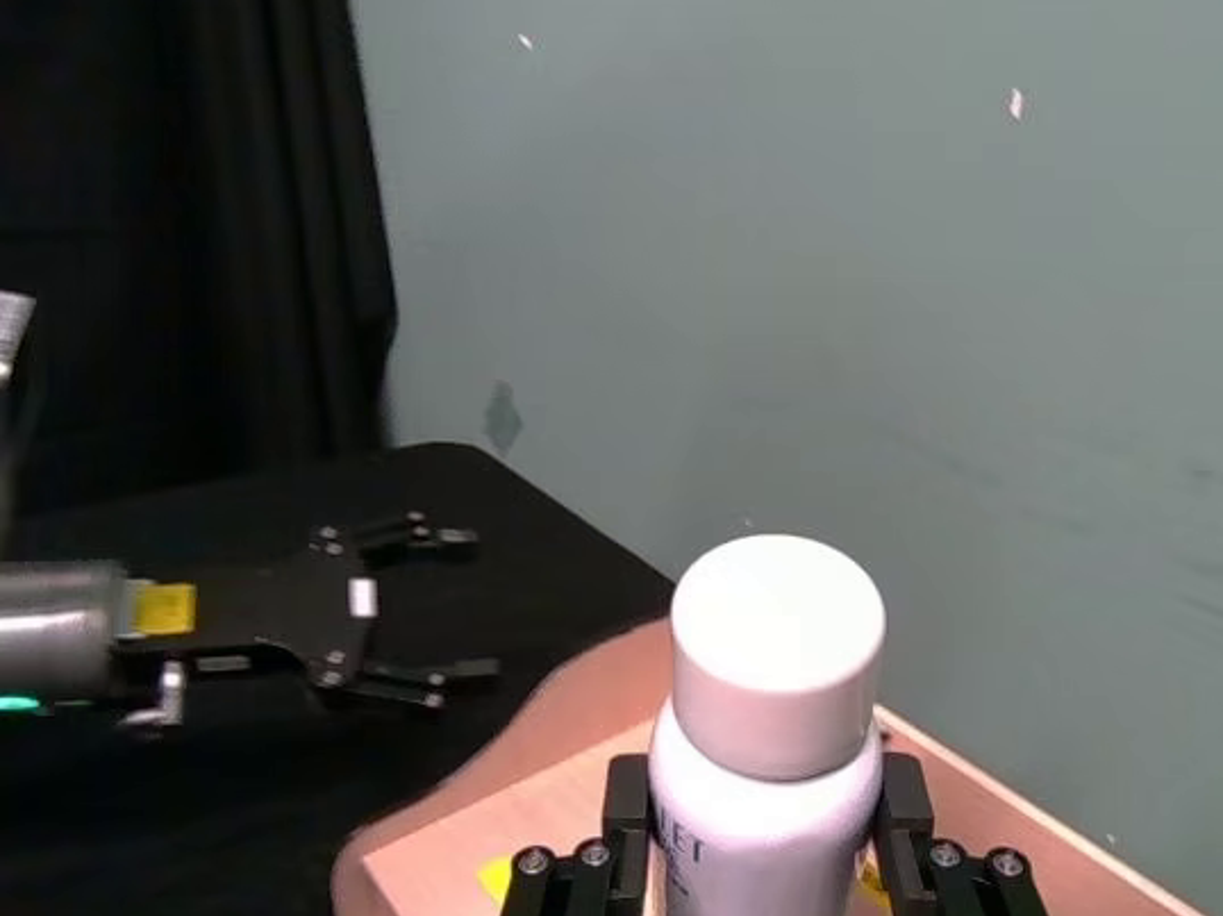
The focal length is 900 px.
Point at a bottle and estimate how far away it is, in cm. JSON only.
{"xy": [764, 769], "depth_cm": 13.6}
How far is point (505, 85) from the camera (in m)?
0.727
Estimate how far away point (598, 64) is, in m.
0.636
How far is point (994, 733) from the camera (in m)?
0.516
